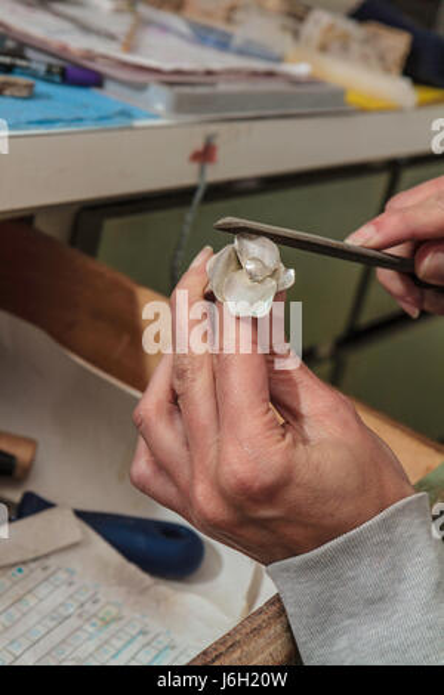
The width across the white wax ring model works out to 3.0 cm.
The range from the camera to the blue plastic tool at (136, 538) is 64.1 cm.
